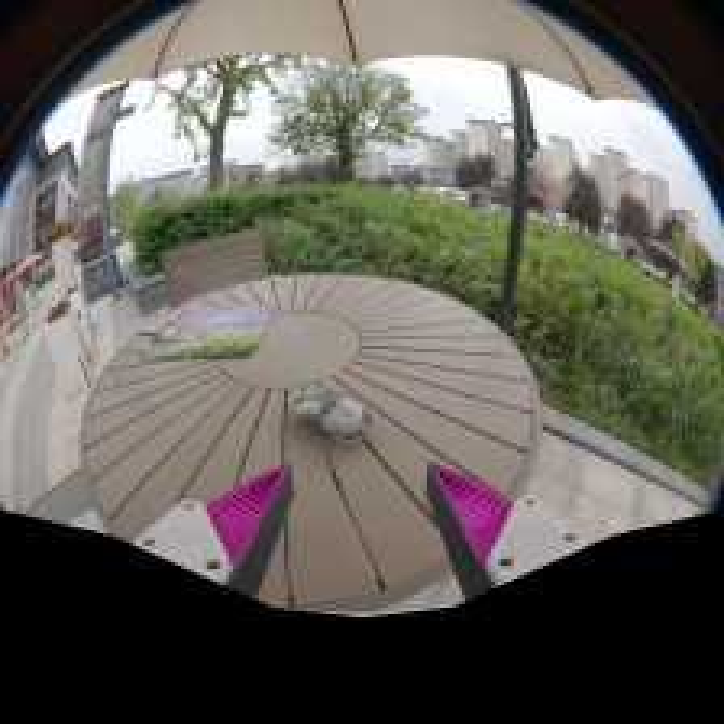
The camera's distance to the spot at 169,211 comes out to 2.47 m.
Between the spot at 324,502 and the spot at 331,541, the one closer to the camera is the spot at 331,541.
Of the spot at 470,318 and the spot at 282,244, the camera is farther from the spot at 282,244.
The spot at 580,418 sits 1.35 m from the camera.
